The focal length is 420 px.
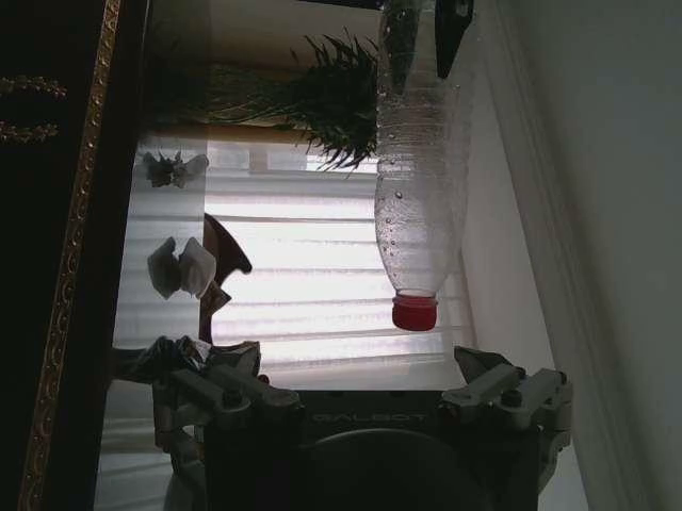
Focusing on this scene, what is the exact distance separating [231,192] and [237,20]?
1111mm

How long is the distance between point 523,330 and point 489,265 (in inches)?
18.35

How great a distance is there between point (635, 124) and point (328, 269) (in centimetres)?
177.4

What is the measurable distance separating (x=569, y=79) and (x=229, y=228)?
2.106 m

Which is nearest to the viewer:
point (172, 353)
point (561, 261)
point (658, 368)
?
point (172, 353)

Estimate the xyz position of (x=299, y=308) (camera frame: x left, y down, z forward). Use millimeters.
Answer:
(230, 312, 2622)

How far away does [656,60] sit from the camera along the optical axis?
5.373ft

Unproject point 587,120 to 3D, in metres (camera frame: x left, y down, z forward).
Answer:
(-1.207, -0.664, 1.983)

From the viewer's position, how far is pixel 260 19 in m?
2.695

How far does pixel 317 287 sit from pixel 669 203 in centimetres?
183.2

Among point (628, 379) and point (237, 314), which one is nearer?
point (628, 379)

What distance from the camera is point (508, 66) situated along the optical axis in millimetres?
2445

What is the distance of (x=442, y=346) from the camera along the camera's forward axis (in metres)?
2.719

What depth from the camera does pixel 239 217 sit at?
2748 millimetres

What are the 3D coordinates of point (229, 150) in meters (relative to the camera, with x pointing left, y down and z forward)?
(0.757, -0.767, 2.943)

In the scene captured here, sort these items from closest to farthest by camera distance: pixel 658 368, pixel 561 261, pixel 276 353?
1. pixel 658 368
2. pixel 561 261
3. pixel 276 353

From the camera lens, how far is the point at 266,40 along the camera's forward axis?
2.843 m

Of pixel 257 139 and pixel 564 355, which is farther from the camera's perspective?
pixel 257 139

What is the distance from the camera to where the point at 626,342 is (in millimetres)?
1781

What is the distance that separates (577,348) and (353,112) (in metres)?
1.609

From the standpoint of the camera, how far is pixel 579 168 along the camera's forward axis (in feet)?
6.684

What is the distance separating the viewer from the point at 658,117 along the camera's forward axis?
5.361 feet

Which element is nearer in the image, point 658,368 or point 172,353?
point 172,353
